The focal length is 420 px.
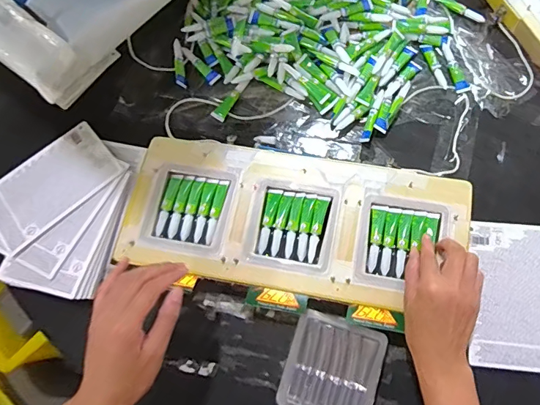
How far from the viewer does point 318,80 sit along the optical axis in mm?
578

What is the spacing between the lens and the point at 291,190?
1.756 ft

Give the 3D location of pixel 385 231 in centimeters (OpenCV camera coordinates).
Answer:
(14.2, 3.4, 50.3)

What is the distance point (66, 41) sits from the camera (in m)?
0.494

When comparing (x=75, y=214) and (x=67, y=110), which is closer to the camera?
(x=75, y=214)

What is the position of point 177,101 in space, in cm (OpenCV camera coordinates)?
(-13.5, -15.3, 63.1)

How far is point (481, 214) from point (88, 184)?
52.8 centimetres

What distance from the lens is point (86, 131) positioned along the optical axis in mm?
638

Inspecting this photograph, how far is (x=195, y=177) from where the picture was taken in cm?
56.4

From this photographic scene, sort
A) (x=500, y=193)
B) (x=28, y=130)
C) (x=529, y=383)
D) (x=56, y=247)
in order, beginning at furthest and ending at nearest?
1. (x=28, y=130)
2. (x=56, y=247)
3. (x=500, y=193)
4. (x=529, y=383)

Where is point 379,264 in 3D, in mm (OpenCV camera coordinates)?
(133, 73, 495)

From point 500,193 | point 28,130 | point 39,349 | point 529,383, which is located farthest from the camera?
point 39,349

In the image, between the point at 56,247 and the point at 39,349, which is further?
the point at 39,349

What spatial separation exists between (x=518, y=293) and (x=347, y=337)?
0.708 feet

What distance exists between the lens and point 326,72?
1.895 ft

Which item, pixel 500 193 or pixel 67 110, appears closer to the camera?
pixel 500 193

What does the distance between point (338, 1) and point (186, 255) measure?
42.0 cm

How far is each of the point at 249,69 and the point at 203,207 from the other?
0.712 feet

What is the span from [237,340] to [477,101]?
1.486 ft

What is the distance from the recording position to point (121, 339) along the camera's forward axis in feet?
1.329

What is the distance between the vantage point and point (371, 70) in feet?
1.865

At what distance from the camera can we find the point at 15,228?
1.976ft

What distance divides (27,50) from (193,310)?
36.9cm
